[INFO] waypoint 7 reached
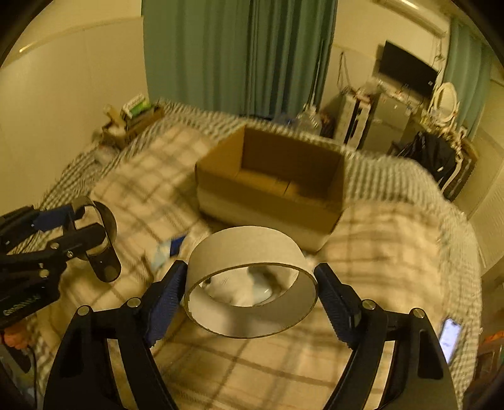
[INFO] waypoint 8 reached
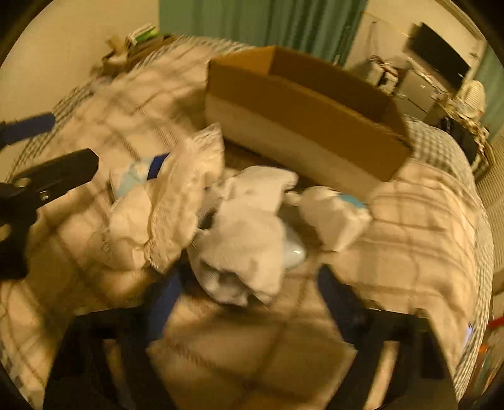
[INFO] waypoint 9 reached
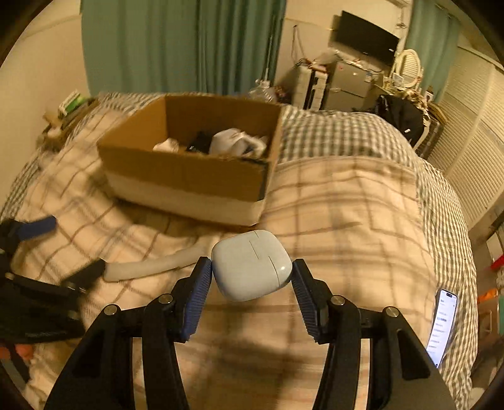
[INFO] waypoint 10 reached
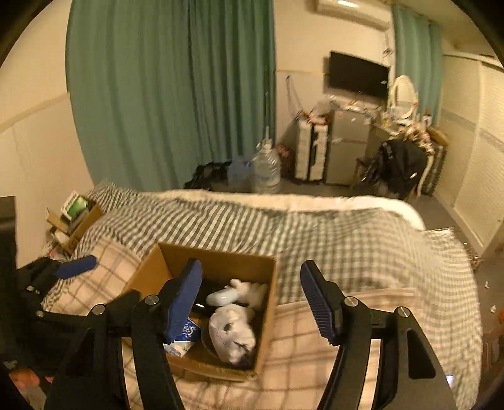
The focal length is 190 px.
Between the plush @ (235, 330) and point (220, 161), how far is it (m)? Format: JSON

{"estimate_m": 2.332}

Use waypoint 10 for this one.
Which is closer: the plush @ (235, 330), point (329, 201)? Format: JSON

{"estimate": "plush @ (235, 330)"}

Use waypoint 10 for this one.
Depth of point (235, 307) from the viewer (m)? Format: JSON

{"estimate_m": 0.254}

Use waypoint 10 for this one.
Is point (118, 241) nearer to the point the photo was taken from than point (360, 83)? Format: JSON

{"estimate": true}

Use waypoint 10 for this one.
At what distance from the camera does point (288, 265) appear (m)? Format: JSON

{"estimate_m": 0.370}

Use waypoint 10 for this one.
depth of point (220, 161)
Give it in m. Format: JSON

{"estimate_m": 2.376}

